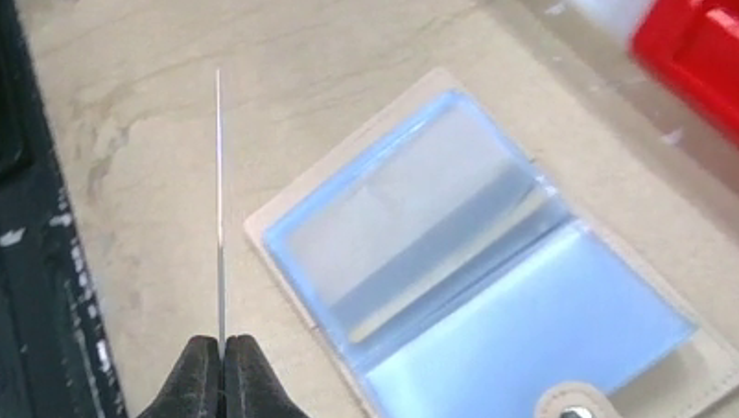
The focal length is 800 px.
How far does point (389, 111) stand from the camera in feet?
1.109

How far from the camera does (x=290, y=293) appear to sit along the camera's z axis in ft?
1.040

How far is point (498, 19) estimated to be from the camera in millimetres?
342

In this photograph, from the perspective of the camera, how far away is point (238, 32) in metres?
0.380

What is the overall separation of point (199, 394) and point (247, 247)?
228mm

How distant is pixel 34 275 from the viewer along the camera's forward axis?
352 mm

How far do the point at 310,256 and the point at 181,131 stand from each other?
96 mm

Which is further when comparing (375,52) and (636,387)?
(375,52)

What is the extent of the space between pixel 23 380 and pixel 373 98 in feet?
0.637

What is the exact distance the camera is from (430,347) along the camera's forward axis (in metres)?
0.291

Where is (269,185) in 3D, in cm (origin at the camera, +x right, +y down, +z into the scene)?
(-4.3, -1.0, 34.0)

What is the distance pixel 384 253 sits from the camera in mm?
311

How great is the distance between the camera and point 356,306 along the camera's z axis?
12.00 inches

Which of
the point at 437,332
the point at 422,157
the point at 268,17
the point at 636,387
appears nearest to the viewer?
the point at 636,387

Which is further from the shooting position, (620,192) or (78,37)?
(78,37)

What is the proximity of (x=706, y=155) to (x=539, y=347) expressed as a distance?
0.286ft

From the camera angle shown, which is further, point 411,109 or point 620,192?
point 411,109

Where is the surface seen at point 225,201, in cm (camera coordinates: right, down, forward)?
(-6.3, -0.3, 34.3)

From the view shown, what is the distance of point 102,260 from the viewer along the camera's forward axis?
13.73 inches

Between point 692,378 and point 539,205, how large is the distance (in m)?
0.076

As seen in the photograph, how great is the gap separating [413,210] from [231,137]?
0.310 feet

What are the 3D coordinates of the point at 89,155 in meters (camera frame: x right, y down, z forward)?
(-0.136, -0.027, 0.377)

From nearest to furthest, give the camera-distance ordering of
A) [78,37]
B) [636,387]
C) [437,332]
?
[636,387], [437,332], [78,37]
